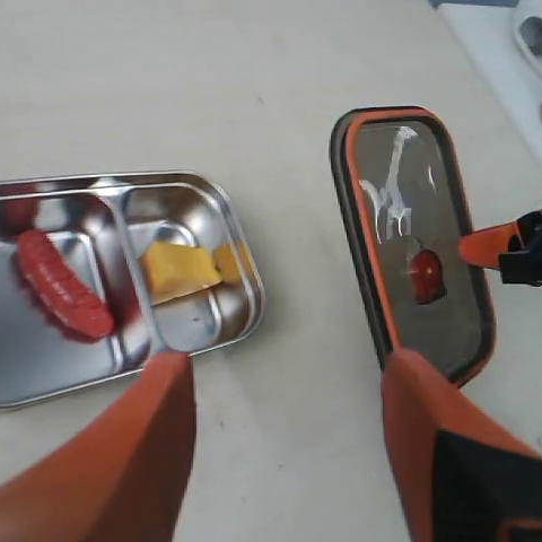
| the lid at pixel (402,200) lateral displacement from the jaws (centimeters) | right by 8.9 |
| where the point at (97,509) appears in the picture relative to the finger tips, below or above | below |
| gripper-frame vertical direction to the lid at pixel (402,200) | down |
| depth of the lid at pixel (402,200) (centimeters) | 42.8 |
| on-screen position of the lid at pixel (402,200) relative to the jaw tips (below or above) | above |
